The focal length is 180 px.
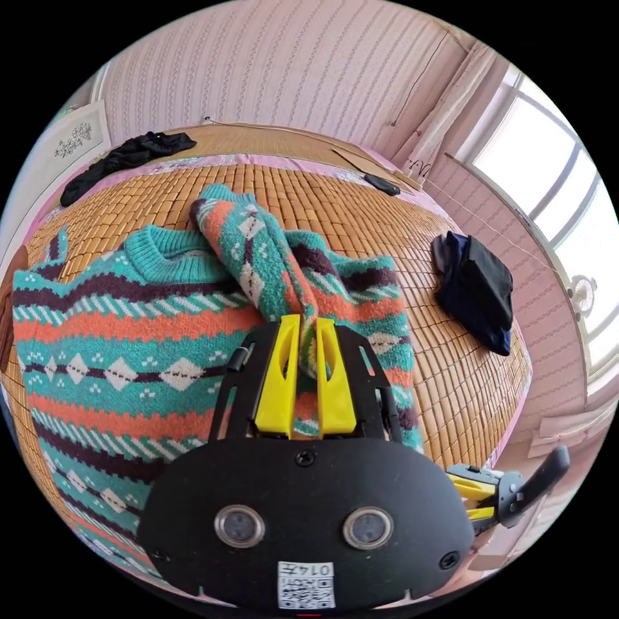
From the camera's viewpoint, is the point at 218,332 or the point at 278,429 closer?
the point at 278,429

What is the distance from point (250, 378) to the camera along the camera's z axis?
0.253 ft

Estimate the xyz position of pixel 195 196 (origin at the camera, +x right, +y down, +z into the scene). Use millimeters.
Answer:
(-248, -256, 294)

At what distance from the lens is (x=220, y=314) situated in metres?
0.198

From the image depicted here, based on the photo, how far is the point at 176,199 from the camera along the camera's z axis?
0.904 ft

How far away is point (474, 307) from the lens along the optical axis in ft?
1.013

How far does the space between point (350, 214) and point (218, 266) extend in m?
0.347

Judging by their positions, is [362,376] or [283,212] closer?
[362,376]

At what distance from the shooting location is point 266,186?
1.223 ft

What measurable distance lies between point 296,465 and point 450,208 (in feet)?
6.341

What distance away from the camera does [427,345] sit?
0.910 feet

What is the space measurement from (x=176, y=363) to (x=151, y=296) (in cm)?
9.4

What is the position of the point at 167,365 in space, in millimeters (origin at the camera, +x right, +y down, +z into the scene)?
(-149, 52, 150)

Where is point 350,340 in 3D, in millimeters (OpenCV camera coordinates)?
(22, 14, 100)

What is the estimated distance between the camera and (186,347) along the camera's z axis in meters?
0.166

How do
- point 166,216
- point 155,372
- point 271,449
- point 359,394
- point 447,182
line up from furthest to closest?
1. point 447,182
2. point 166,216
3. point 155,372
4. point 359,394
5. point 271,449

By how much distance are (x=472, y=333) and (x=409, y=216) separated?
0.462 m

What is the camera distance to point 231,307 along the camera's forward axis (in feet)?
0.675

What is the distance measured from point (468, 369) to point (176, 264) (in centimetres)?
54.6

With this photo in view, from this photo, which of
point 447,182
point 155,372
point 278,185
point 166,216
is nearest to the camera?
point 155,372

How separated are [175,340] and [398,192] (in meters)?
0.918

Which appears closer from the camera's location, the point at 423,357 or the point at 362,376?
the point at 362,376

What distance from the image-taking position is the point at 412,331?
11.06 inches
